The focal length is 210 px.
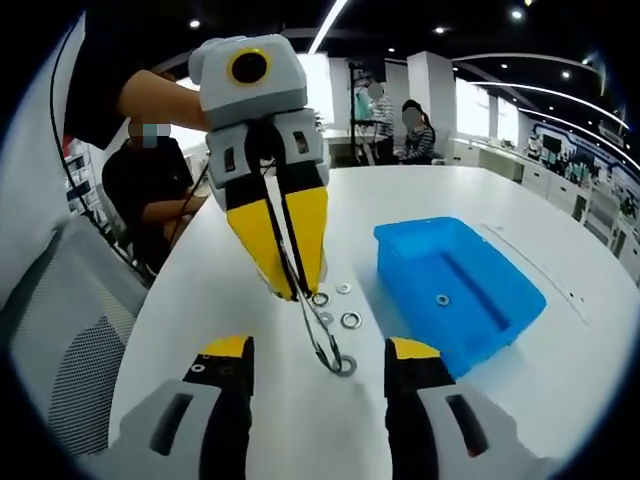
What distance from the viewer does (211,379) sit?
62 millimetres

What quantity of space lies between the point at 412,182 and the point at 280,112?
0.479 metres

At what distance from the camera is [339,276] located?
23.7cm

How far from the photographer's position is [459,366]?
0.096 m

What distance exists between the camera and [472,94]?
3.032 m

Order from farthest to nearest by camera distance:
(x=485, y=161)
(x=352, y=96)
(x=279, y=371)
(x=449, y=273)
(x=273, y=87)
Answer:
(x=485, y=161) > (x=352, y=96) > (x=449, y=273) > (x=279, y=371) > (x=273, y=87)

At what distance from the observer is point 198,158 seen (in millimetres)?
3594

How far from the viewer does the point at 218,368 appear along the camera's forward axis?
71 millimetres

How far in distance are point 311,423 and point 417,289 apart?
0.127m

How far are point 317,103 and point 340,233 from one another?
4200mm

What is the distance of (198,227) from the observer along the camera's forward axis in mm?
380

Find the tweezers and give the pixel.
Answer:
(312, 314)

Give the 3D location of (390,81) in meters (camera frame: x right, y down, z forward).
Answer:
(1.416, -3.321, 3.194)

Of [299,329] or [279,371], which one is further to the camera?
[299,329]

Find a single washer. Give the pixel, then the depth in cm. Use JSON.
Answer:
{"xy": [442, 300], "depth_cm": 18.5}

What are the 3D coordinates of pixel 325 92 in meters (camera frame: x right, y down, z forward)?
(0.087, -2.990, 3.388)

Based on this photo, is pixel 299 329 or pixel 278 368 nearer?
pixel 278 368

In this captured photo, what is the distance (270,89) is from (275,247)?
0.109 metres

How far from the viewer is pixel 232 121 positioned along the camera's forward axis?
0.406 ft
